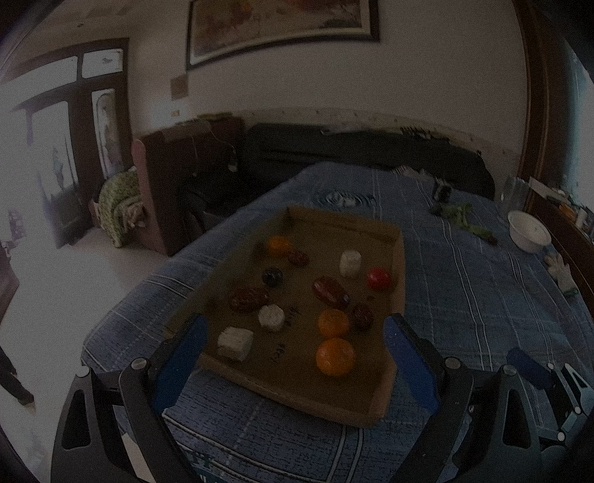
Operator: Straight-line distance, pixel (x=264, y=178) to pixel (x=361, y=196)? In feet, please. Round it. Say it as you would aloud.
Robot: Four feet
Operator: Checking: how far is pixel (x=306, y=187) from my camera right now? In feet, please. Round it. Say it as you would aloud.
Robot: Two feet
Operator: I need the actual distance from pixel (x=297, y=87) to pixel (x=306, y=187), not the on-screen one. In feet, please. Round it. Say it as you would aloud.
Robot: Five feet
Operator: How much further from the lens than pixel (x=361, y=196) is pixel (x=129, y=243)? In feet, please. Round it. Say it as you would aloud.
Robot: Four feet
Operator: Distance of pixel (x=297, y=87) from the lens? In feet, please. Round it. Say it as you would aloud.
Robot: Five feet
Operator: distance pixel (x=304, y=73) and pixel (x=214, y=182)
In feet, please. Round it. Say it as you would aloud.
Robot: Four feet
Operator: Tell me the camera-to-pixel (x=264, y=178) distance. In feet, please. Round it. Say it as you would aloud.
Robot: Five feet
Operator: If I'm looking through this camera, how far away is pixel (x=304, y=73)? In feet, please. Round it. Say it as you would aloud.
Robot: Five feet
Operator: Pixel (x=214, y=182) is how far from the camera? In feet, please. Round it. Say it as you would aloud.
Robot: Five feet
